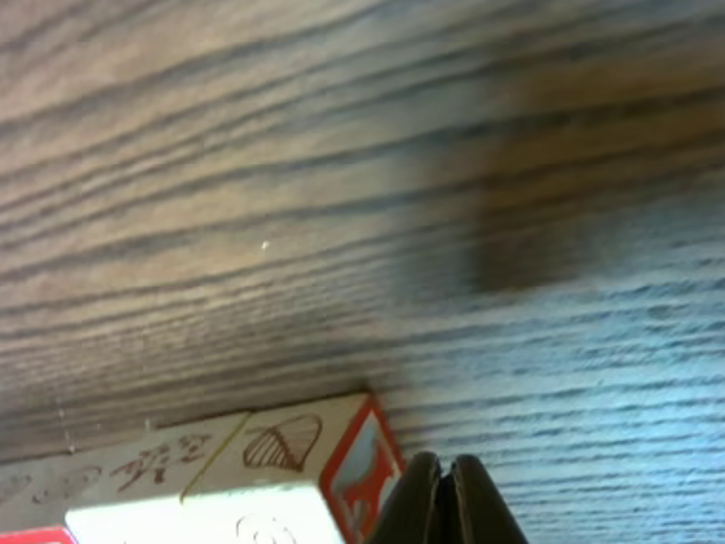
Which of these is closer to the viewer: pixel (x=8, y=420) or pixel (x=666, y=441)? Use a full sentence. In the depth comparison of pixel (x=8, y=420) and pixel (x=666, y=441), the closer one is pixel (x=666, y=441).
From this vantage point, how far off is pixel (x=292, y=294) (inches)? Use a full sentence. Along the camera's viewing axis, pixel (x=292, y=294) is 5.2 in out.
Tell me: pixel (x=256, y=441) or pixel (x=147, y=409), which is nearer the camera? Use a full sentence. Between pixel (x=256, y=441) and pixel (x=147, y=409), the one closer to the camera is pixel (x=256, y=441).
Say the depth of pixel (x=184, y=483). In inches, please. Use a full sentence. From where the picture was taken, pixel (x=184, y=483) is about 5.0 in away.
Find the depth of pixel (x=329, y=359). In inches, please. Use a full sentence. Along the camera's viewing axis, pixel (x=329, y=359) is 5.3 in out.
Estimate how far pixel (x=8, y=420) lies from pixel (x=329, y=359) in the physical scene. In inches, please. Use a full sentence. In the real scene, pixel (x=329, y=359) and pixel (x=8, y=420) are separated by 3.9 in, point to point.
